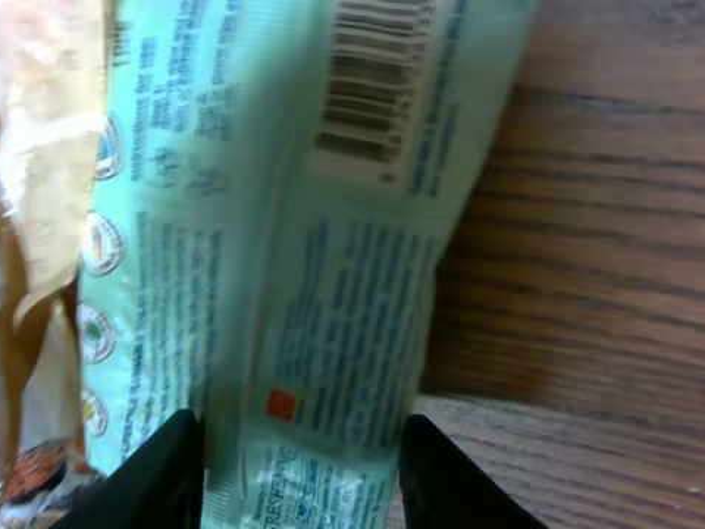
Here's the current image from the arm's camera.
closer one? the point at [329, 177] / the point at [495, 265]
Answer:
The point at [329, 177].
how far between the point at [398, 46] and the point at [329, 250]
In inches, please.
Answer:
About 1.2 inches.
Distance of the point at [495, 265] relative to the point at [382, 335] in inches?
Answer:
About 1.2 inches.
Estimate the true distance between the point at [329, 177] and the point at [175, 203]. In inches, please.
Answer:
About 1.0 inches.
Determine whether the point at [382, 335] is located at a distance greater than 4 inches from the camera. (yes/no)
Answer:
No.
